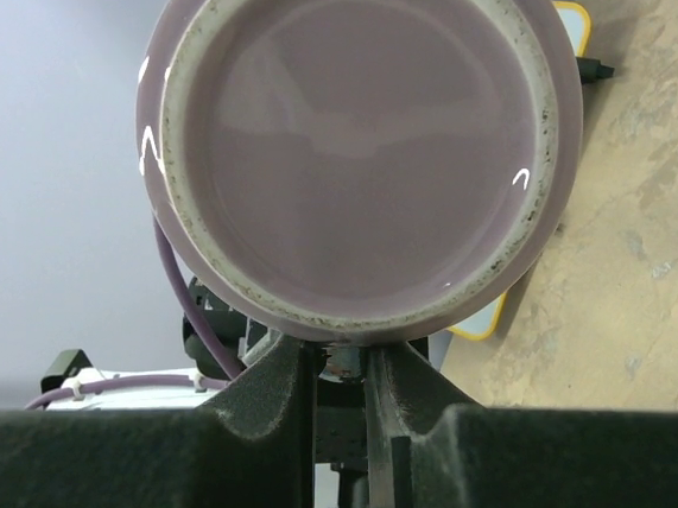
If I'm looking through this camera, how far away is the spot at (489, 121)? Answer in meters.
0.093
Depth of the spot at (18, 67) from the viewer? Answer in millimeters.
639
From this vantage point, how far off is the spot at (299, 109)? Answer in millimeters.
93
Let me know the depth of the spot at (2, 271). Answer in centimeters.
69.6
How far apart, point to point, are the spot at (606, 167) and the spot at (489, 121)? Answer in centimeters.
41.8
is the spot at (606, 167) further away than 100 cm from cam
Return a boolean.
False
